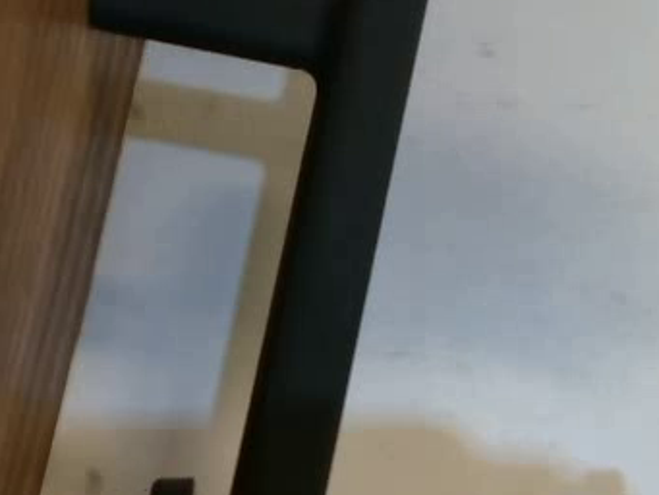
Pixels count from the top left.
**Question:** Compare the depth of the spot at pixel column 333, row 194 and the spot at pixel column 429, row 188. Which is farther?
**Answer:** That's the spot at pixel column 429, row 188.

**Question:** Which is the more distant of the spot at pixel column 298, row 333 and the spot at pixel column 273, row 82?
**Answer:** Looks like the spot at pixel column 273, row 82.

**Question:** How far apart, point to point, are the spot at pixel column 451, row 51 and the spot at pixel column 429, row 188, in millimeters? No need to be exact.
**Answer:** About 32 mm apart.

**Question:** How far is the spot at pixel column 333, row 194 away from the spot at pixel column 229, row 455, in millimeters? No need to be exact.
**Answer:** I get 101 mm.

